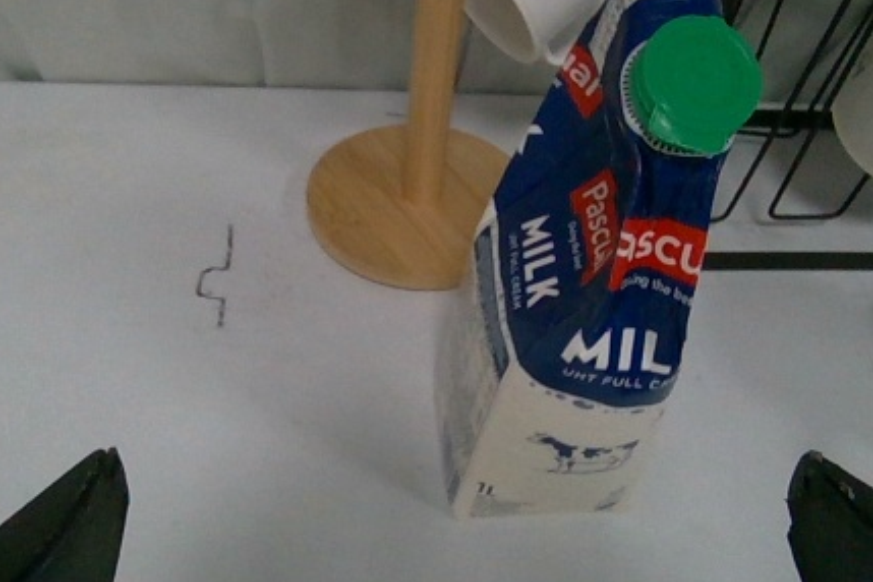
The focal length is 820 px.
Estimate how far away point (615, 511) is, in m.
0.33
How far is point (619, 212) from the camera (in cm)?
20.8
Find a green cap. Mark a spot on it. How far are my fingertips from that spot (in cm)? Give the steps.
Where the fingertips would meet: at (439, 458), depth: about 10.2 cm
Green cap: at (696, 76), depth: about 18.3 cm
Ahead = object depth - fingertip depth = 18.3 - 10.2 = 8.1 cm
Right of the fingertips: about 6.5 cm
Down from the fingertips: about -6.9 cm
Straight-line distance = sqrt(ahead^2 + right^2 + down^2) = sqrt(8.1^2 + 6.5^2 + (-6.9)^2) = 12.5 cm
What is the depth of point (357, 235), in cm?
41.9
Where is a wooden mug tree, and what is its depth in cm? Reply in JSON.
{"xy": [397, 194], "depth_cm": 43.8}
